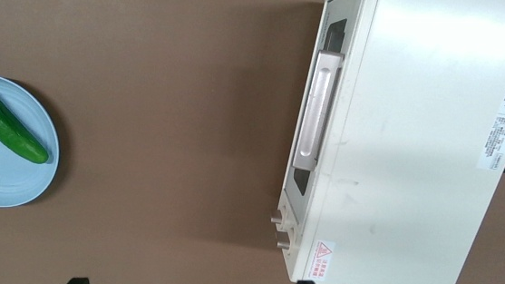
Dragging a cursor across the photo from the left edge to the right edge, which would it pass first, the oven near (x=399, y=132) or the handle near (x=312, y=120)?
the handle
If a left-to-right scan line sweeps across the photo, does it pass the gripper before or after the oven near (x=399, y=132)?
before
